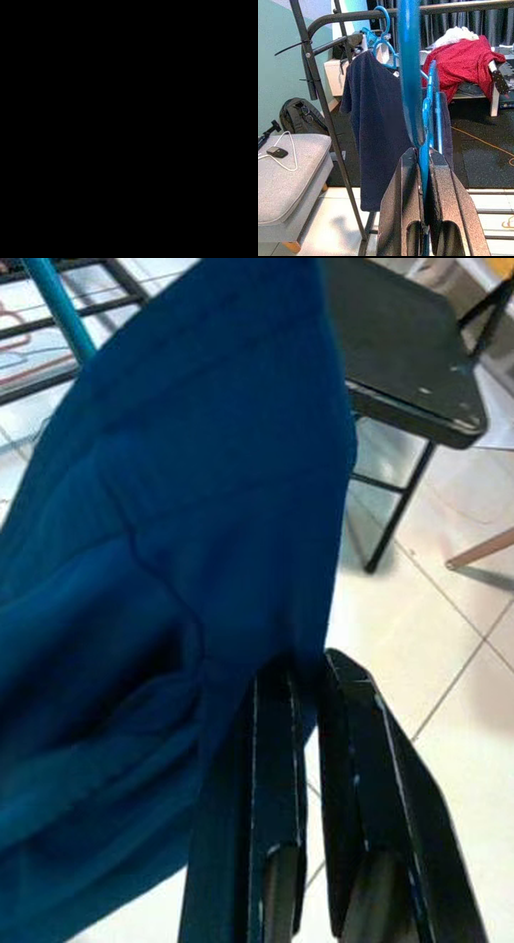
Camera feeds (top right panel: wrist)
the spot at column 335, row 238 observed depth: 99.4 cm
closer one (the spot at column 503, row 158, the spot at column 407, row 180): The spot at column 407, row 180
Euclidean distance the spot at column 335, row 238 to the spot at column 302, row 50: 83.2 cm
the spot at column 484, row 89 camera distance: 140.8 cm
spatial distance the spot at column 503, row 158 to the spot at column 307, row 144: 109.5 cm
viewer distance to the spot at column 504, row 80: 128.9 cm
